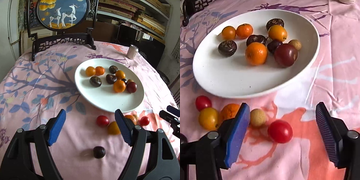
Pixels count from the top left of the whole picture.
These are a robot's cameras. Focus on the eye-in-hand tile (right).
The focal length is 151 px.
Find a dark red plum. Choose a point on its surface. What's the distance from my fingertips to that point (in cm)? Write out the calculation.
Where the fingertips would meet: pixel (285, 109), depth ≈ 12.9 cm
Dark red plum: pixel (285, 55), depth ≈ 24.2 cm
Ahead = object depth − fingertip depth = 24.2 − 12.9 = 11.3 cm
Right of the fingertips ≈ 0.2 cm
Down from the fingertips ≈ -5.6 cm
Total distance = √(ahead² + right² + down²) = √(11.3² + 0.2² + (-5.6)²) = 12.6 cm
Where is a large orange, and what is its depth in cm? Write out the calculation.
Pixel: (256, 53)
Edges: (256, 42), (256, 66)
Size in pixels = 66 − 42 = 24 px
Actual size ≈ 4.2 cm
Depth = focal length × actual size / size in pixels = 151 × 4.2 / 24 = 26.4 cm
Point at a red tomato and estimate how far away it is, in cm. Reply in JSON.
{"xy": [203, 103], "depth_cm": 21.3}
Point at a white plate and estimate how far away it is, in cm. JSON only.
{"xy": [217, 77], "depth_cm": 26.6}
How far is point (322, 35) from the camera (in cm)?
31.6
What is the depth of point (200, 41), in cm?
37.6
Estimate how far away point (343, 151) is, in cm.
6.7
